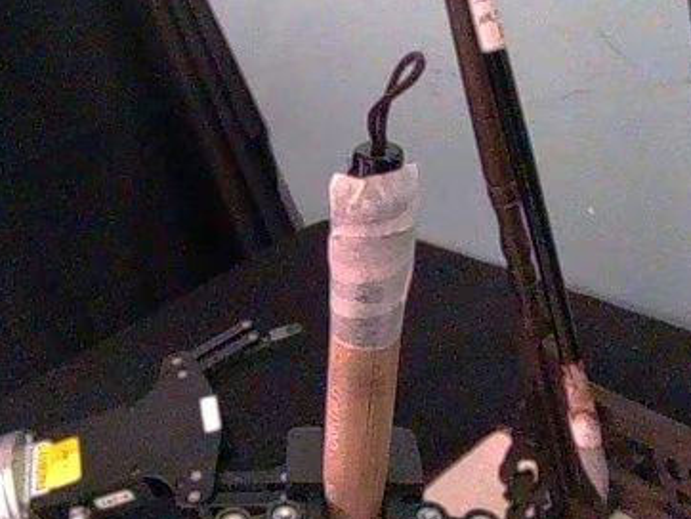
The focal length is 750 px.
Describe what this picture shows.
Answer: An upright wooden rod with a wrapped top and a dark cord loop stands in front of a black cloth, with a black robotic gripper at the lower left and long dark sticks leaning on the right.
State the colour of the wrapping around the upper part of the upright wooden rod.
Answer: The wrapping is white.
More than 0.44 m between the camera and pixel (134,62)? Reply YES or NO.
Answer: YES
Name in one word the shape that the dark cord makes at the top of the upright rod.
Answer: Loop
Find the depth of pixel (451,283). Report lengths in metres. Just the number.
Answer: 0.673
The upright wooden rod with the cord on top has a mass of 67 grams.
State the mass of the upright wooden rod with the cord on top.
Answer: The rod has a mass of 67 grams.
